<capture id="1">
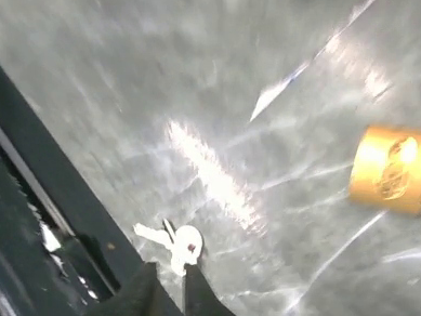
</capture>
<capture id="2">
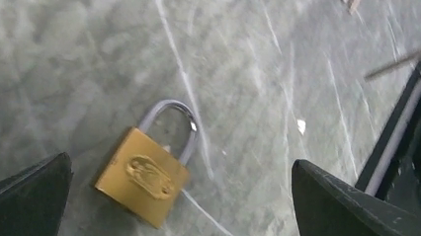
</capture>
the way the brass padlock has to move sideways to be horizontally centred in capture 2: right.
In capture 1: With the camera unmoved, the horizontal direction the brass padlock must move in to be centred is left.
